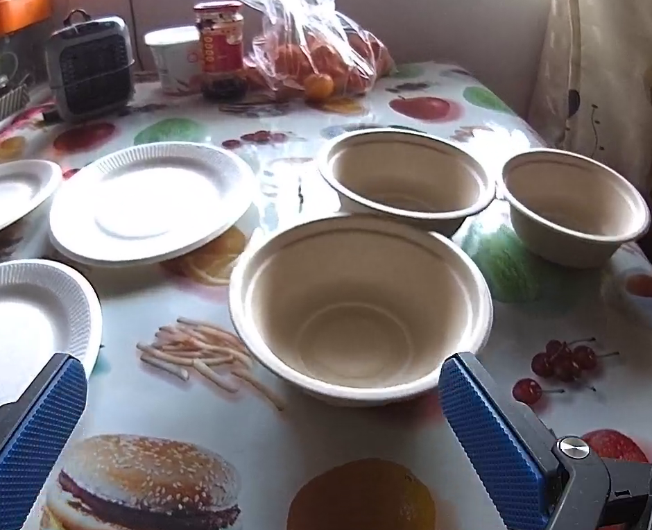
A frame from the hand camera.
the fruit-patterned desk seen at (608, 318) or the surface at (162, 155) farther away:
the surface at (162, 155)
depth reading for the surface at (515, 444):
7.7cm
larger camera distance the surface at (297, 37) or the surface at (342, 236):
the surface at (297, 37)
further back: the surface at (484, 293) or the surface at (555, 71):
the surface at (555, 71)
